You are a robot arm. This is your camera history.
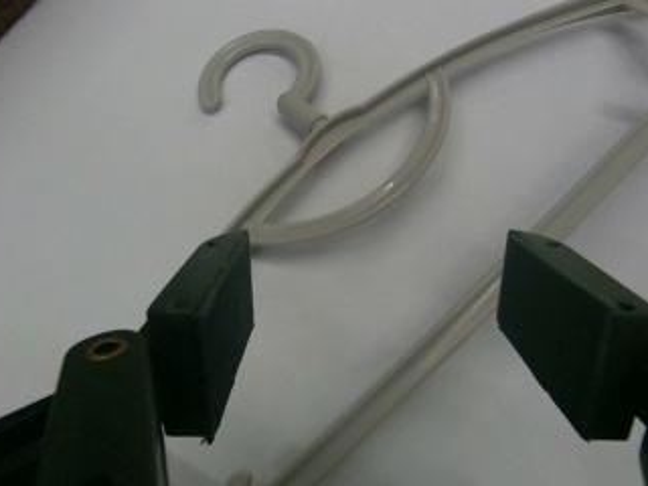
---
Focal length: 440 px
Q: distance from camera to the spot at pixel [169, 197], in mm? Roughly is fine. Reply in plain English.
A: Roughly 213 mm.
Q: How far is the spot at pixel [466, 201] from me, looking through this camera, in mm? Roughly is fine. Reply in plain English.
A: Depth: 195 mm.
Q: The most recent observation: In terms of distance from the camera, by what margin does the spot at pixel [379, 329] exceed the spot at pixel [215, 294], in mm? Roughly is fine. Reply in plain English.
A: 103 mm farther.
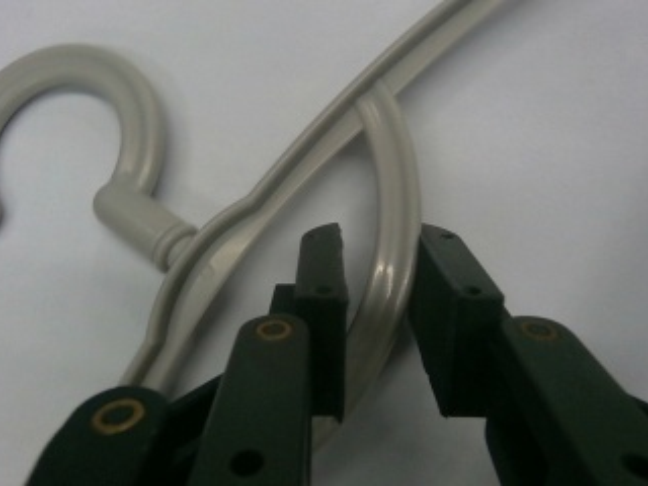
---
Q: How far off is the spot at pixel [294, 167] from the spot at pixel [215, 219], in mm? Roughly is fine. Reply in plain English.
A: I get 24 mm.
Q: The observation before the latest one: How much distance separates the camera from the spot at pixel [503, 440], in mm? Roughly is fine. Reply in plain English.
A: 159 mm or so.
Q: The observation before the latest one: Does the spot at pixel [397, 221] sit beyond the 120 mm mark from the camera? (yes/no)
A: yes
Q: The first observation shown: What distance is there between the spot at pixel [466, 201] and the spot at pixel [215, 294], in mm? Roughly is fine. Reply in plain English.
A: roughly 147 mm
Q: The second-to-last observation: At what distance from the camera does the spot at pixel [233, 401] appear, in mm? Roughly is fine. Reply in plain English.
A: Its depth is about 175 mm.
